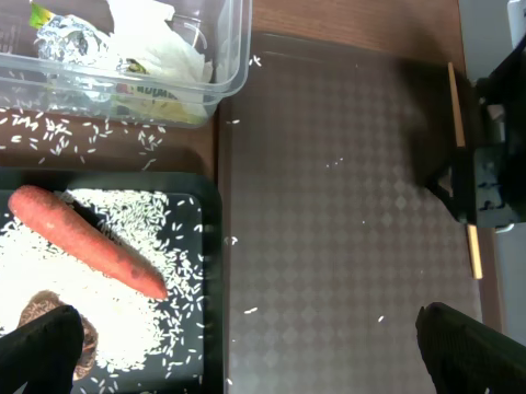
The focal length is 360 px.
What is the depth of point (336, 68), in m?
0.374
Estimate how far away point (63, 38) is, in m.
0.251
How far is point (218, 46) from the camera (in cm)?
31.4
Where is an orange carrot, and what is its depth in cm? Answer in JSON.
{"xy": [45, 213], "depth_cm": 25.2}
